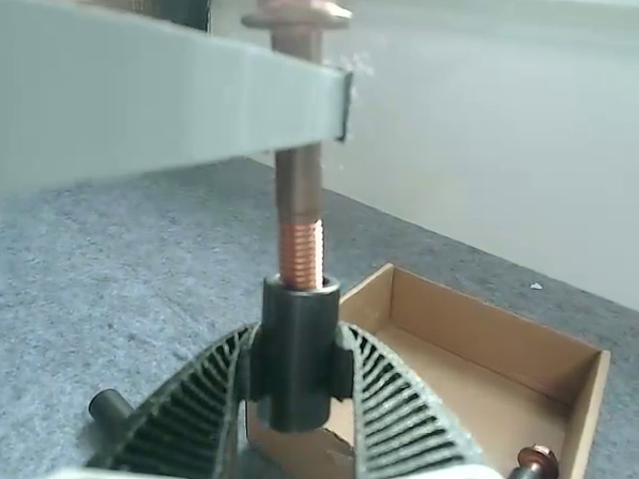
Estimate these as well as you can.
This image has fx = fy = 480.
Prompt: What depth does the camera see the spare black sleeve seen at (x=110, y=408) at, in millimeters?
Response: I'd estimate 264mm.

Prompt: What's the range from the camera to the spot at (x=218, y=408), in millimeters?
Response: Roughly 92mm from the viewpoint.

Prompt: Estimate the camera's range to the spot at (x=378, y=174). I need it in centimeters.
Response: The spot at (x=378, y=174) sits about 57.1cm away.

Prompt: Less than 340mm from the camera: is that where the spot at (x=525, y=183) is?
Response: no

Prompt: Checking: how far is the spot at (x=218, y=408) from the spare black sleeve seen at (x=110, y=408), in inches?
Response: Roughly 8.1in.

